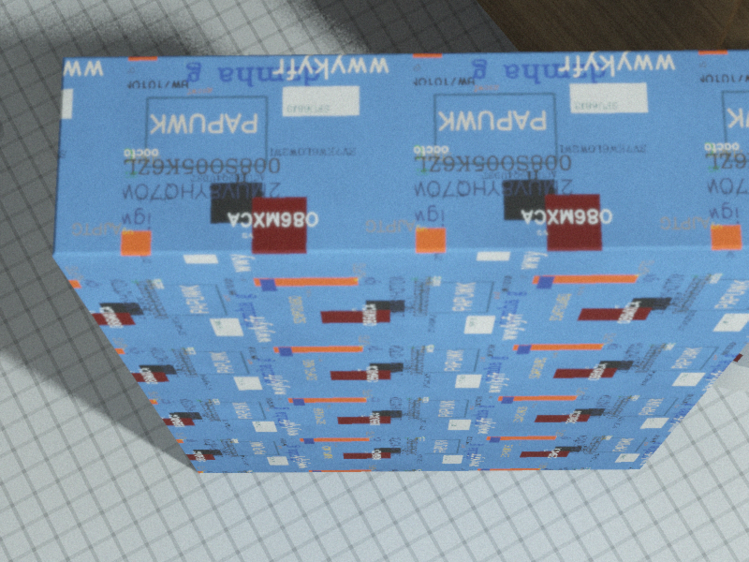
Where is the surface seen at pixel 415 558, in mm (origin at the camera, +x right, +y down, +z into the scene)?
(17, 115, 674)

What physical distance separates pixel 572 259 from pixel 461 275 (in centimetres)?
2.9

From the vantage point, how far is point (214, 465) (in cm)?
66.7

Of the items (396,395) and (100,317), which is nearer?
(100,317)

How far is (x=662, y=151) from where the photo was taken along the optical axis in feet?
1.29

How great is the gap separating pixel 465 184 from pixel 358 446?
0.25 m

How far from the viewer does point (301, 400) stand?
0.55 metres

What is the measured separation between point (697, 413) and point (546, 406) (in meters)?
0.15

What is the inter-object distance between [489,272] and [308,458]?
264 millimetres

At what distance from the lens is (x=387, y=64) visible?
1.317ft

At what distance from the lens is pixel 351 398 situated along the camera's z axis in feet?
1.79

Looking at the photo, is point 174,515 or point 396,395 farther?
point 174,515

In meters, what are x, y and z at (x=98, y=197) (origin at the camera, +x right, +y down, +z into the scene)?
(-0.067, -0.020, 0.393)

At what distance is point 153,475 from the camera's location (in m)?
0.69

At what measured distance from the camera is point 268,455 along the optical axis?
0.65m

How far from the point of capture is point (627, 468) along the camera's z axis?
2.233ft

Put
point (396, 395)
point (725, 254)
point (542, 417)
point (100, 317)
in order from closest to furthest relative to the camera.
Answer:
1. point (725, 254)
2. point (100, 317)
3. point (396, 395)
4. point (542, 417)

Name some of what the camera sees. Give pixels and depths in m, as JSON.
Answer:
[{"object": "box", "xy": [412, 250], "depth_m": 0.388}]
